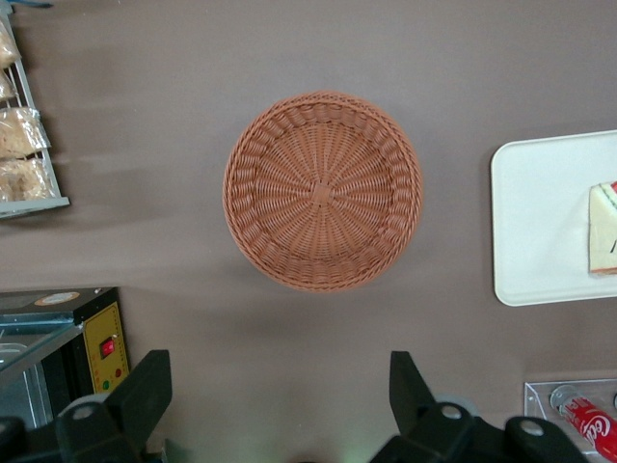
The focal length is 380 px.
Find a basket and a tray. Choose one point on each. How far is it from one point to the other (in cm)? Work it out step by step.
Basket: at (322, 185), depth ~ 58.6 cm
Tray: at (543, 177), depth ~ 58.1 cm
Offset across the image ~ 34.6 cm
Depth offset = 58.6 - 58.1 = 0.5 cm
Total distance = sqrt(offset across the image**2 + depth offset**2) = sqrt(34.6**2 + 0.5**2) = 34.6 cm
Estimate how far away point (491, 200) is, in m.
0.591
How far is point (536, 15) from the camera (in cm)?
54.3
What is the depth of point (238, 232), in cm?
56.5
